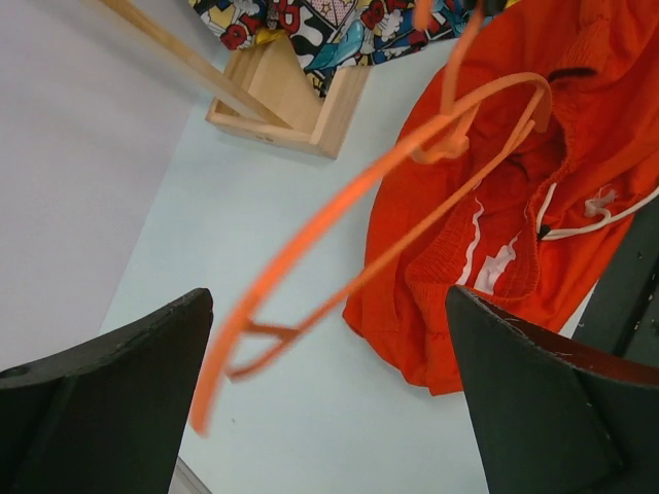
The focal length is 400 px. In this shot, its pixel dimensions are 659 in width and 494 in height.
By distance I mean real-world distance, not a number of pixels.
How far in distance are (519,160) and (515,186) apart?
0.03 m

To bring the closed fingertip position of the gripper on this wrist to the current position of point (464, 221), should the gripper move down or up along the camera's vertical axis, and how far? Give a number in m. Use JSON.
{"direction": "up", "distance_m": 0.047}

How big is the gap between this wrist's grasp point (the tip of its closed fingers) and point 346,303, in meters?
0.35

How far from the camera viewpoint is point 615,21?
35.9 cm

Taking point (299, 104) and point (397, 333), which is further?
point (299, 104)

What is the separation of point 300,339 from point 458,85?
364 mm

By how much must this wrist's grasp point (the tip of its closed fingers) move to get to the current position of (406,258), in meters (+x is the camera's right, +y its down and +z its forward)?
(0.080, -0.008, 0.281)

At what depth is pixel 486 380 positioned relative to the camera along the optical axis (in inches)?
4.38

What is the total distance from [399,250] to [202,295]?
31.5 cm

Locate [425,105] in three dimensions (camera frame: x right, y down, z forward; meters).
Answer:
(0.103, -0.161, 0.447)

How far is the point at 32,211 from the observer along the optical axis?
2.002ft

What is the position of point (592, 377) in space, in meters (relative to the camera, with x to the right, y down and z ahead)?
(0.044, 0.022, 0.068)

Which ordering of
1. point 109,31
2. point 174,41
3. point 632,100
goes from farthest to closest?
point 109,31 > point 174,41 > point 632,100

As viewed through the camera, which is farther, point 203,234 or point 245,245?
point 203,234

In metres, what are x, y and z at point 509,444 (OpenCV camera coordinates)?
(0.043, 0.047, 0.097)

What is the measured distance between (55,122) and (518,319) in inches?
27.48

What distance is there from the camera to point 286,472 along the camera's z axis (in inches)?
20.21

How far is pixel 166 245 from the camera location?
0.72m

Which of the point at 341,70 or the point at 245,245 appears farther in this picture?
the point at 245,245

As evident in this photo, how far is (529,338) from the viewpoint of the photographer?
9.4cm

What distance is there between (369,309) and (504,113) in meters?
0.26

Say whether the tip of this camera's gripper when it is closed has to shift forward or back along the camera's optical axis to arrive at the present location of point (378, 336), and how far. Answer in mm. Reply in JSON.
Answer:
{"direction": "forward", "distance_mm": 283}

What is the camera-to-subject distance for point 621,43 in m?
0.36

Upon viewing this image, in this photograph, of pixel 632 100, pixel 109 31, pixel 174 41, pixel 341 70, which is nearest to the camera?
pixel 632 100

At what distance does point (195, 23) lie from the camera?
2.278 ft

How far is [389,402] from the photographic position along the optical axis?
1.523 ft

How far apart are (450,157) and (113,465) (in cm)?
40.3
